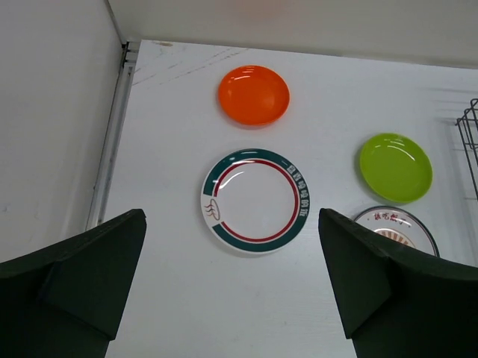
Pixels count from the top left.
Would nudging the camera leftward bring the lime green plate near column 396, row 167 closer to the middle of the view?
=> no
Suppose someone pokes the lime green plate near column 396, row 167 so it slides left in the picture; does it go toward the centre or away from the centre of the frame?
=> toward the centre
